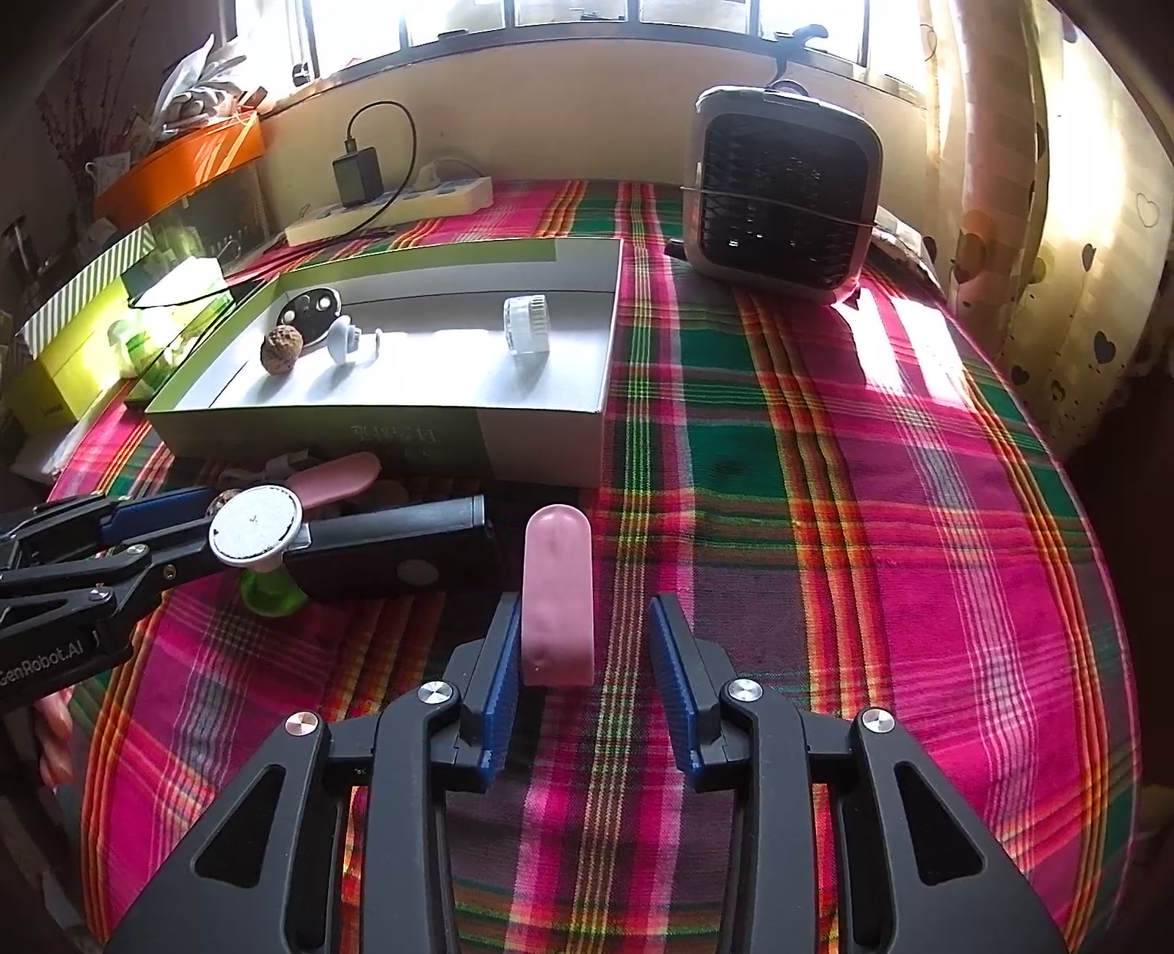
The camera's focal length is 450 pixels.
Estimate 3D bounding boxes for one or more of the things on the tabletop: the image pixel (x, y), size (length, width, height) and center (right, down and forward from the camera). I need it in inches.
- pink plastic object: [558, 632]; [1.8, 0.7, 1.0]; [-0.3, 1.4, 4.6] in

